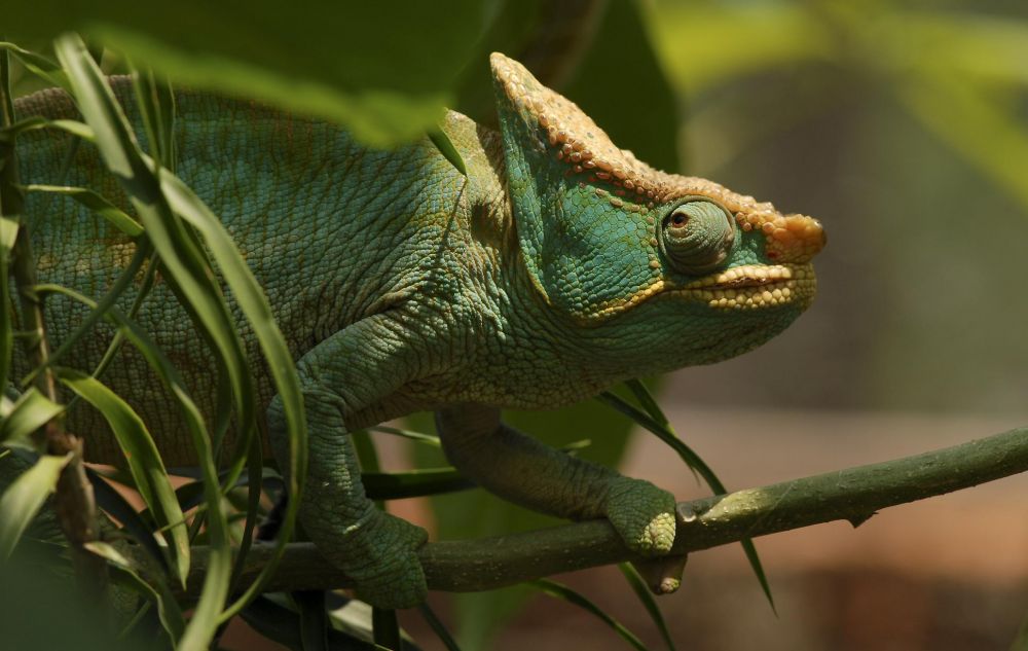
How far from the camera would you say the green chameleon near (435, 294) is? A rough figure will do. 42 centimetres.
